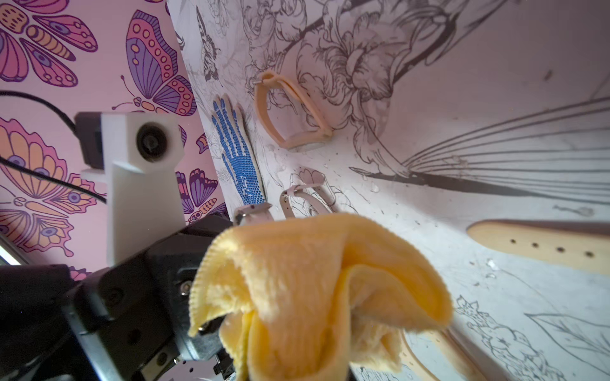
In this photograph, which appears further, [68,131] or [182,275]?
[68,131]

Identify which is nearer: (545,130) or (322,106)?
(545,130)

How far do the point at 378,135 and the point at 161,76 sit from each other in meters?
0.50

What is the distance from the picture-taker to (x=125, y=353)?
0.10m

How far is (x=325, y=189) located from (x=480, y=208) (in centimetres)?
11.4

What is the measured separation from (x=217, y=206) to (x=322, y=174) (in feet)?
1.75

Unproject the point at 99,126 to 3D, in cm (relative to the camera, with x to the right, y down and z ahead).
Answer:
(-10.9, -3.1, 11.7)

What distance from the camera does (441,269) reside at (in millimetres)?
134

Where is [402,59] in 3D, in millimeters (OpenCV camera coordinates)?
(52, -60, 108)

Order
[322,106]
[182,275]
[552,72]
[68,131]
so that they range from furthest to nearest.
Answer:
1. [68,131]
2. [322,106]
3. [182,275]
4. [552,72]

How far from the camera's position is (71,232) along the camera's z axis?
1.473 ft

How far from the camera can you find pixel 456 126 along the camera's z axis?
100mm

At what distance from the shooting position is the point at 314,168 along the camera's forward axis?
7.85 inches

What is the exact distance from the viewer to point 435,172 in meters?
0.12

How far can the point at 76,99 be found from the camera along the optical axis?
384 millimetres

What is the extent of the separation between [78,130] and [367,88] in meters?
0.17

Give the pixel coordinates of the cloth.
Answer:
(314, 290)

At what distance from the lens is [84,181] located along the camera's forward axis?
432 mm
